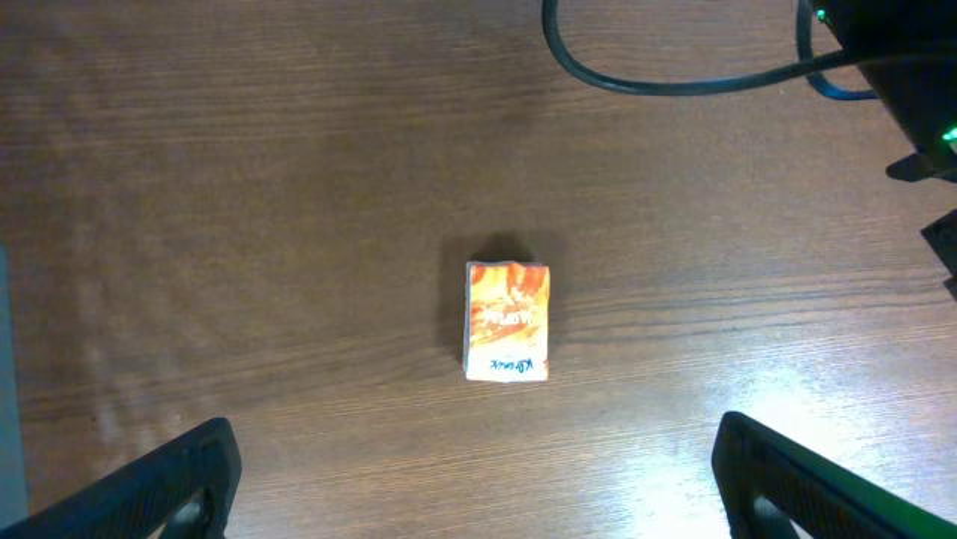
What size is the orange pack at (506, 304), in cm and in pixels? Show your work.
Actual size ≈ 7.5 cm
Endpoints: (505, 381), (508, 263)
Size in the image = √((508 - 505)² + (381 - 263)²) = 118 px
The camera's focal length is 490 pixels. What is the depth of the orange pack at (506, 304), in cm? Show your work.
Distance = focal length · actual size / size in the image = 490 · 7.5 / 118 = 31.1 cm
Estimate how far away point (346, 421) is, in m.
0.33
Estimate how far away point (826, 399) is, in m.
0.37
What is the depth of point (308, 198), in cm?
32.3
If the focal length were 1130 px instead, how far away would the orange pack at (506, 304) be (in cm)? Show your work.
Distance = focal length · actual size / size in the image = 1130 · 7.5 / 118 = 71.8 cm
